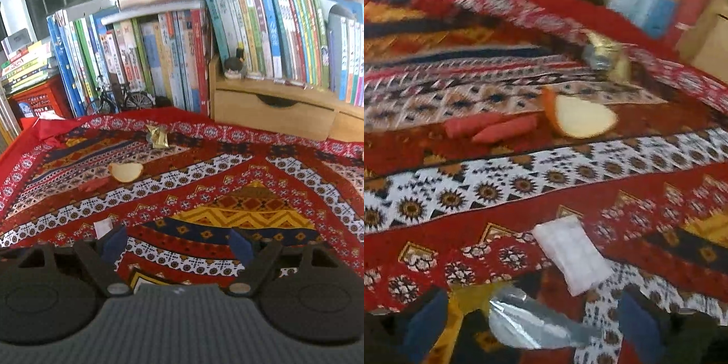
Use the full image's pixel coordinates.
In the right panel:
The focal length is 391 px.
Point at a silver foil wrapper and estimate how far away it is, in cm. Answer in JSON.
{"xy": [534, 326], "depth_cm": 18.7}
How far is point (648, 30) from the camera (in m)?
0.41
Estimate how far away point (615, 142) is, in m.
0.28
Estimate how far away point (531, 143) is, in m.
0.26
